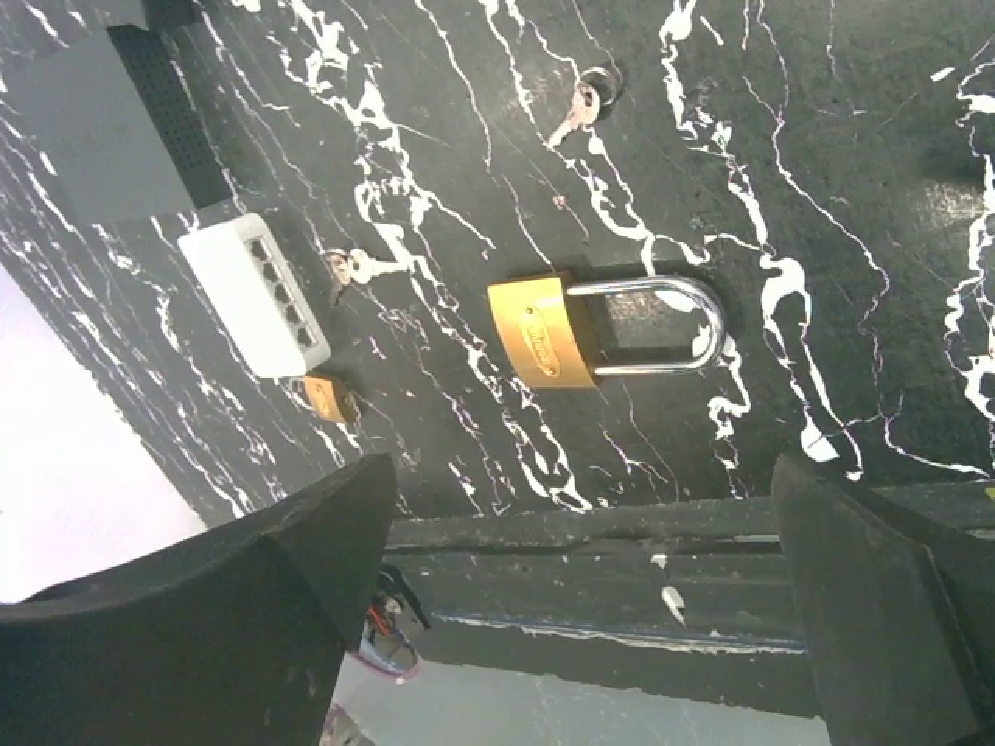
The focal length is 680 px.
If a level laser beam moves downward across the image from its top, which of the key at pixel (583,112) or the padlock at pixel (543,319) does it cross first?
Answer: the key
If objects were handed over in order from the top of the image to the bottom, which of the padlock or the key at pixel (583,112) would be handed over last?
Answer: the padlock
